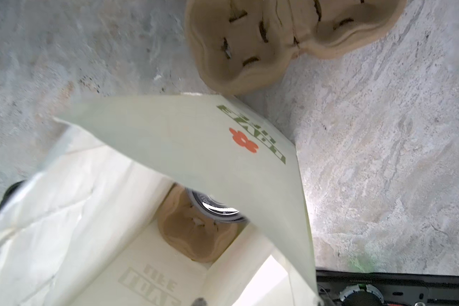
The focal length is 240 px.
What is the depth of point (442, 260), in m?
0.365
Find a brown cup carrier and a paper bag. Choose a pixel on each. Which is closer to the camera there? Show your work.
Brown cup carrier: at (261, 15), depth ≈ 27.6 cm
Paper bag: at (118, 302), depth ≈ 23.6 cm
Compare the depths: 23.6 < 27.6
Closer: paper bag
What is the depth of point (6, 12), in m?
0.331
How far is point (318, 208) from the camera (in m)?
0.363
